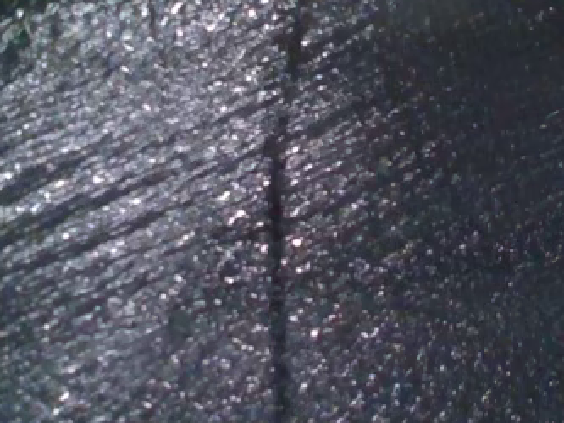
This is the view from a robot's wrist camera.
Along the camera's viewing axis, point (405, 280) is 376 mm out.
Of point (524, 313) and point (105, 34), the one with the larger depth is point (105, 34).
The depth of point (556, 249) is 385 mm.
